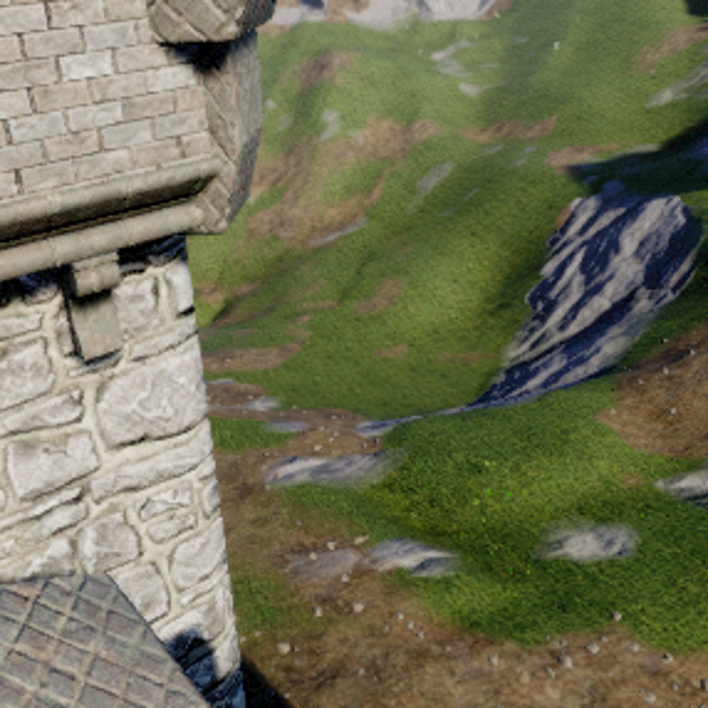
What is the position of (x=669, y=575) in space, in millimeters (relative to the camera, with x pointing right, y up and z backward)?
(8366, -5907, -22013)

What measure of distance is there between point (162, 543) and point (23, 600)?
2507mm

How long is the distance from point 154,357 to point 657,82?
64283mm

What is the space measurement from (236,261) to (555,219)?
24.1 meters

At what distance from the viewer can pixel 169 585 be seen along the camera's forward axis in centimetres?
729

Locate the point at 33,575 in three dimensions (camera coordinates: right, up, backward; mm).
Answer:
(-2608, -1789, -6282)

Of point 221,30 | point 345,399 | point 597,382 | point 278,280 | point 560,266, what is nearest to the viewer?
point 221,30

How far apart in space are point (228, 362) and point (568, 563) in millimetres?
23710

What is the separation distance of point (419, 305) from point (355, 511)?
77.2 feet

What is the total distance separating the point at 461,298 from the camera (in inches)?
1916

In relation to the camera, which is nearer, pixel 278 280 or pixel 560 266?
pixel 560 266

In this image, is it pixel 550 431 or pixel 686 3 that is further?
pixel 686 3

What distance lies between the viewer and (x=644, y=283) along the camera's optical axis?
39853 mm

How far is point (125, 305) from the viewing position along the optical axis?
5983mm

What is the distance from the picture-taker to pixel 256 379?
4056cm

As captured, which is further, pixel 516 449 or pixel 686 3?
pixel 686 3

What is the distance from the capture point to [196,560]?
7411mm

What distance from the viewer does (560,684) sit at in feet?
62.4

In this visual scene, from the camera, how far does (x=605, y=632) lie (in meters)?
20.5

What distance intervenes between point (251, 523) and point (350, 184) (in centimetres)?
4240

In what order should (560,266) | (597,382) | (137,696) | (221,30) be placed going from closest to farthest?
1. (137,696)
2. (221,30)
3. (597,382)
4. (560,266)

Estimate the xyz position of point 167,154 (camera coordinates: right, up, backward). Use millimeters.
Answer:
(-1276, 1352, -5252)

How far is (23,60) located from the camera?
4.45 metres
